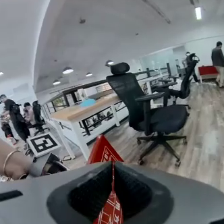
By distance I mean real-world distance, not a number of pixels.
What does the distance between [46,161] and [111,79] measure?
1.011 meters

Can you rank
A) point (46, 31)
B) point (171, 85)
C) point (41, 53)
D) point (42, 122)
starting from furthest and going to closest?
point (42, 122), point (41, 53), point (46, 31), point (171, 85)

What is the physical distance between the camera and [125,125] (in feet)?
6.863

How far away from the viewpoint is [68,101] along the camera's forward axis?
1.669 m

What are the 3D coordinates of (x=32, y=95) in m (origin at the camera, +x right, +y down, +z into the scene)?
(-4.301, -0.896, 4.658)

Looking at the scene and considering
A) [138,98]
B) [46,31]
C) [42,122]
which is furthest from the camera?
[42,122]

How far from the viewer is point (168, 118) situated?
0.863 meters

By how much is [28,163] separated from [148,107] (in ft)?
2.611

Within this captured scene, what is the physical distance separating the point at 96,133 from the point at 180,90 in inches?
68.51

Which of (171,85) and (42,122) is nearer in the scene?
(171,85)

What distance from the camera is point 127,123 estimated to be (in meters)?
2.148

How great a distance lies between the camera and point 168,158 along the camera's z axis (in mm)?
973

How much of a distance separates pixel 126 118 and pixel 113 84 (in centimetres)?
147.9

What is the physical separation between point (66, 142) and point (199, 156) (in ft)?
5.602

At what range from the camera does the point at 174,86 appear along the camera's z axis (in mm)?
1671

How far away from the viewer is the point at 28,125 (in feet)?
9.517

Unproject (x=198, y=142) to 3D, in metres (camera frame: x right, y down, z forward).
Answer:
(1.069, 0.370, 1.003)

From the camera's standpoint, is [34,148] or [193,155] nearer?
[34,148]

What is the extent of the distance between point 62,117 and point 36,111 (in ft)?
9.883

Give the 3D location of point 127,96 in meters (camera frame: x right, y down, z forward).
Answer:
(0.163, -0.164, 1.083)

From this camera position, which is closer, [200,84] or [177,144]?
[177,144]

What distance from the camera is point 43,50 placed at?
192.4 cm

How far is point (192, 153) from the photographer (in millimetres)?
898
